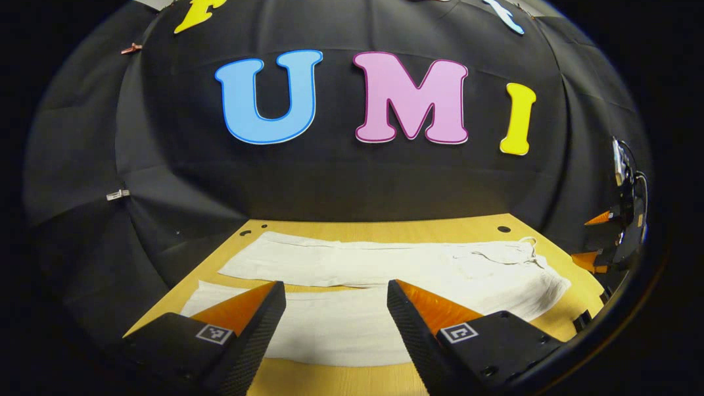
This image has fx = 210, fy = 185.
Input: Looking from the camera, how much further away is point <234, 149> than point <203, 321>? Report lengths in cm. Answer in JSON.
Output: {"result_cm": 50.0}
Input: What depth would a depth sensor at the camera report for point <363, 164>? Report lengths in cm. Answer in JSON.
Output: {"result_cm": 60.0}
Input: Relative to the camera, is point <288, 341> farther off than point <269, 244>? Answer in JSON.
Output: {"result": false}
Input: What's the distance to point <425, 50> from the camera position? Report lengths in cm. Answer in JSON.
Output: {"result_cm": 42.9}
Input: Depth estimate for point <352, 174>, please. Report lengths in cm. Answer in JSON.
Output: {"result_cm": 61.8}
